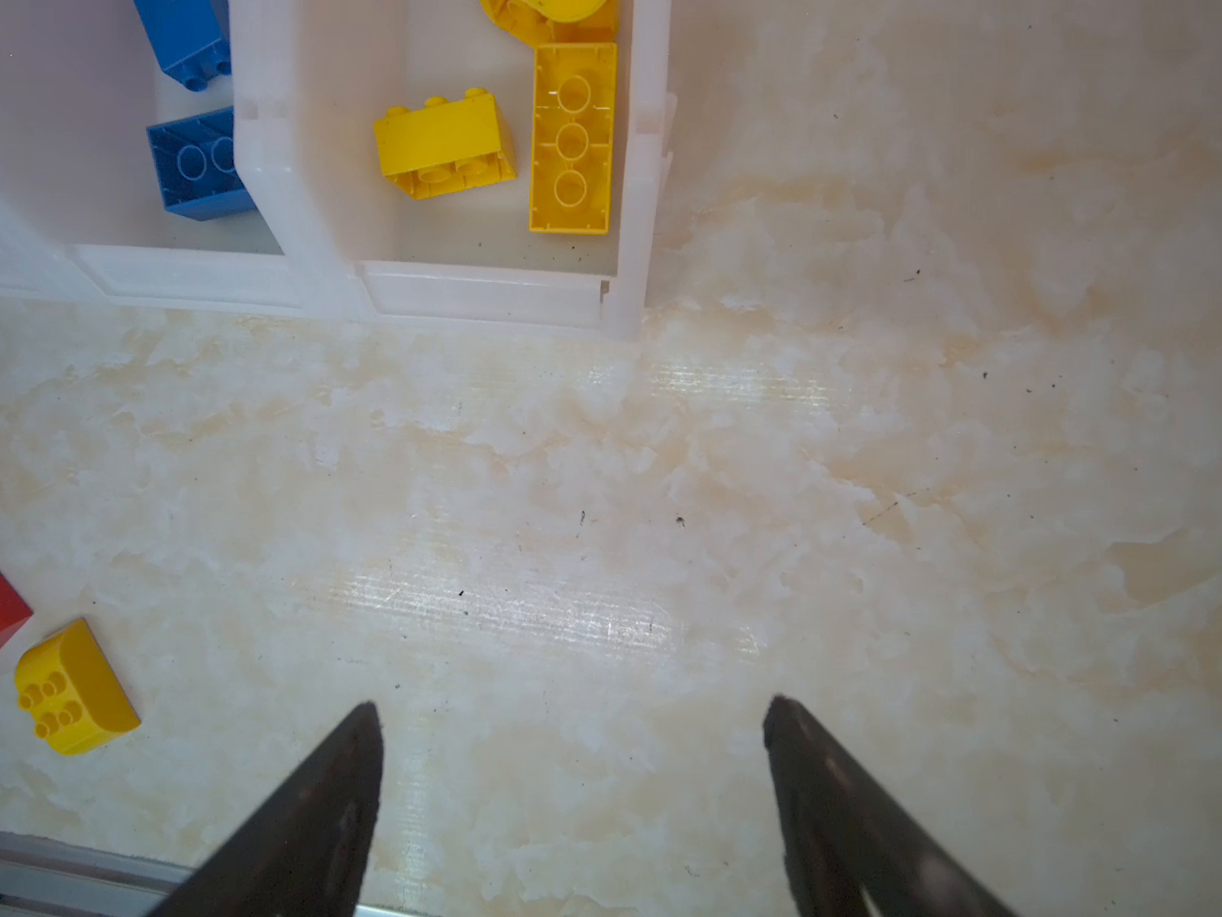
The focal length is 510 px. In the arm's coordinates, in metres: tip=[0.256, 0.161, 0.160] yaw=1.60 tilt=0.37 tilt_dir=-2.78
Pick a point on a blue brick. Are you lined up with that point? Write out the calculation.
Blue brick: pixel (192, 144)
Spot straight below the gripper: (609, 514)
Gap right in the image ≈ -0.174 m
Gap up in the image ≈ 0.152 m
Image right, in the arm's axes = (cos(yaw), sin(yaw)) = (cos(1.60), sin(1.60)) = (-0.029, 1.000)
Image up, in the arm's axes = (-sin(yaw), cos(yaw)) = (-1.000, -0.029)
Move = gap right · image right + gap up · image up = -0.174 · (-0.029, 1.000) + 0.152 · (-1.000, -0.029) = (-0.147, -0.178) m
Goal = tip + move = (0.256, 0.161) + (-0.147, -0.178) = (0.109, -0.017) m
Distance to move = √((-0.147)² + (-0.178)²) = 0.231 m
Lined up (within 0.02 m)? 0.231 ≥ 0.02, so no
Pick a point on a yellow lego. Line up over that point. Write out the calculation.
Yellow lego: pixel (70, 692)
Spot straight below the gripper: (609, 514)
Gap right in the image ≈ -0.277 m
Gap up in the image ≈ -0.090 m
Image right, in the arm's axes = (cos(yaw), sin(yaw)) = (cos(1.60), sin(1.60)) = (-0.029, 1.000)
Image up, in the arm's axes = (-sin(yaw), cos(yaw)) = (-1.000, -0.029)
Move = gap right · image right + gap up · image up = -0.277 · (-0.029, 1.000) + (-0.090) · (-1.000, -0.029) = (0.098, -0.274) m
Goal = tip + move = (0.256, 0.161) + (0.098, -0.274) = (0.354, -0.113) m
Distance to move = √(0.098² + (-0.274)²) = 0.291 m
Lined up to begin with (within 0.02 m)? 0.291 ≥ 0.02, so no
